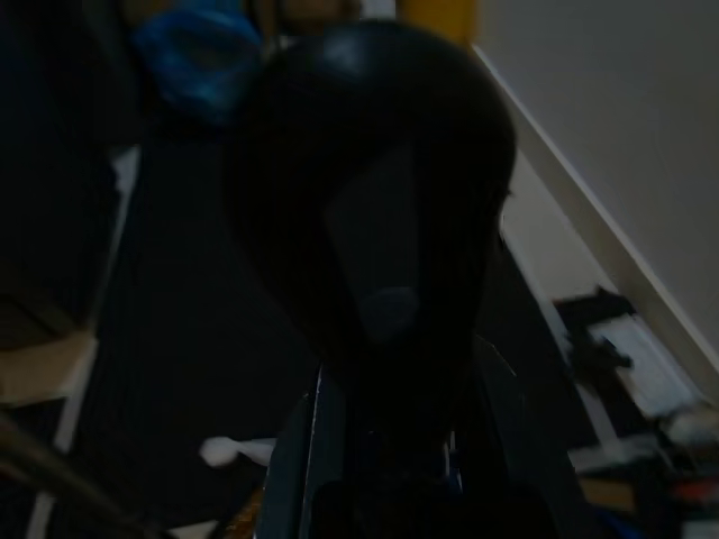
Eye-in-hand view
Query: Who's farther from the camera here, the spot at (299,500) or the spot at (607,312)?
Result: spot at (607,312)
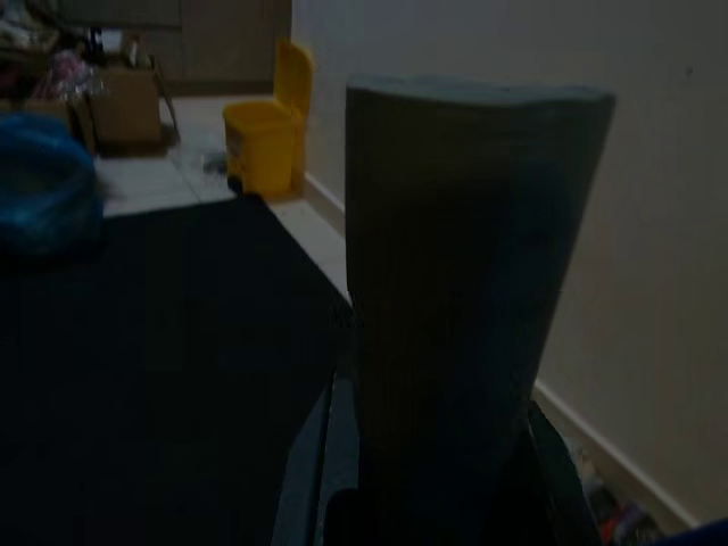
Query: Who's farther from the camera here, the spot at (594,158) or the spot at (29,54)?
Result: spot at (29,54)
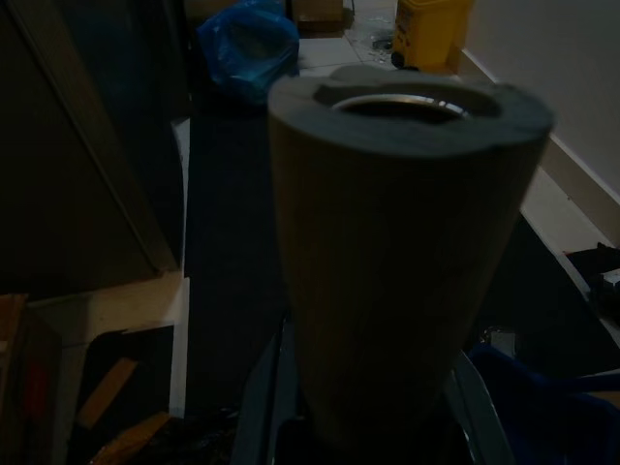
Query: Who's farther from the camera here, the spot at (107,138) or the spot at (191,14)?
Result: spot at (191,14)
